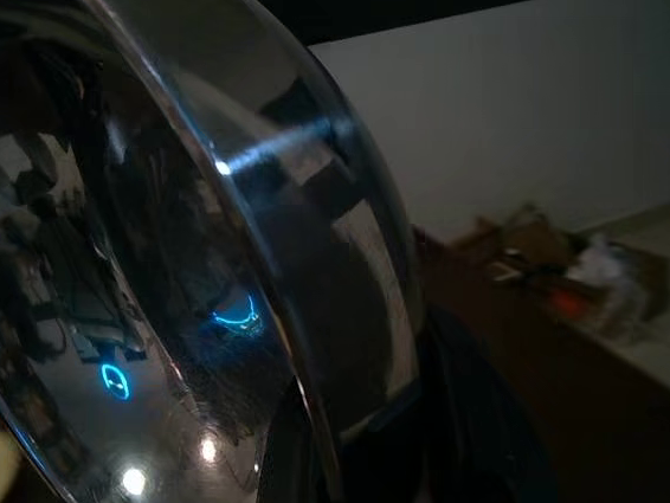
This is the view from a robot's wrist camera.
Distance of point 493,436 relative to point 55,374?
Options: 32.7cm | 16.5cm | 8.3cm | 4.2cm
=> 16.5cm
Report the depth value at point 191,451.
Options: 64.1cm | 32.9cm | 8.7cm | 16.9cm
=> 16.9cm
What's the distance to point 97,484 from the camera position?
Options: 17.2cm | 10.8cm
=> 17.2cm
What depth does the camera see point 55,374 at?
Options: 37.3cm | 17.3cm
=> 17.3cm
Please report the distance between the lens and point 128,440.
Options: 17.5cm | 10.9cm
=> 17.5cm
